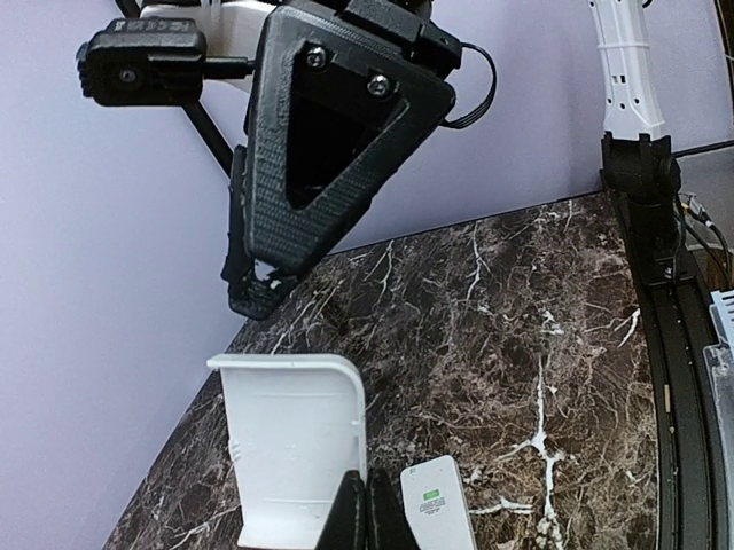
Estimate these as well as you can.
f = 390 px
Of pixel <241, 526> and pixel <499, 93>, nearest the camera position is pixel <241, 526>.
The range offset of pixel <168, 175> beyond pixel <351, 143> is 0.606 m.
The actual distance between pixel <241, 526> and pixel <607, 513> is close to 0.389 m.
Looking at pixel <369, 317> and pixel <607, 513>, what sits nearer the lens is pixel <607, 513>.
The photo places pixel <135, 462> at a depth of 0.566 m.
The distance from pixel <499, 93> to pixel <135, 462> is 0.895 m.
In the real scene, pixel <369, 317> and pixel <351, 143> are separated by 0.481 m, point to point.
